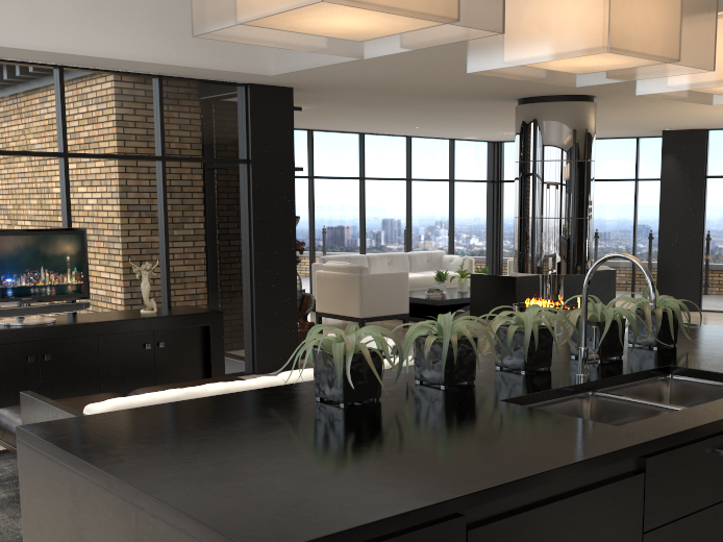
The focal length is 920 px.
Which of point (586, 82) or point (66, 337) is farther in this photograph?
point (66, 337)

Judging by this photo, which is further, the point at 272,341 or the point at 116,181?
the point at 272,341

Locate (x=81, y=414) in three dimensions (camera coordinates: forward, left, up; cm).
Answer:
(397, 119, -61)

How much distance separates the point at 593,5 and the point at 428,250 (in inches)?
519

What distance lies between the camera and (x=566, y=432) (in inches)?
89.0

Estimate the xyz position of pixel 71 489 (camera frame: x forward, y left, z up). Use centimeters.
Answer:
(214, 67, -50)

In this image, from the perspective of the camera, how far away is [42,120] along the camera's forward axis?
25.1ft

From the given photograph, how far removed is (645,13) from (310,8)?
3.37 feet

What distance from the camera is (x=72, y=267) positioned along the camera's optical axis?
736cm

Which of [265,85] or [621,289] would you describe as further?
[621,289]

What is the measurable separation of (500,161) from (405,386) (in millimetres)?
14035

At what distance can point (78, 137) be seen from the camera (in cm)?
785

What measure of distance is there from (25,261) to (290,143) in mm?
2874

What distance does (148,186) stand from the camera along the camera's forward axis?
8247 millimetres

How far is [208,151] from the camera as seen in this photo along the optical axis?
860cm

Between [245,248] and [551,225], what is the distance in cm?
318

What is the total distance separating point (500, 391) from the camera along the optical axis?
277cm

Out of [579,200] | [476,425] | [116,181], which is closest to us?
[476,425]

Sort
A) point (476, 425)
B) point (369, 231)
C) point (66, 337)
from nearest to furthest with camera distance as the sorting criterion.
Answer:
point (476, 425)
point (66, 337)
point (369, 231)

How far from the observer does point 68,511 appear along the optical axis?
216cm

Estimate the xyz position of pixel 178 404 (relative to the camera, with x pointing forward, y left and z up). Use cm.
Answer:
(264, 52, -38)

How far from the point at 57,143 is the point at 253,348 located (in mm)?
2562

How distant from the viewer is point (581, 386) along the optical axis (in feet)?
9.45
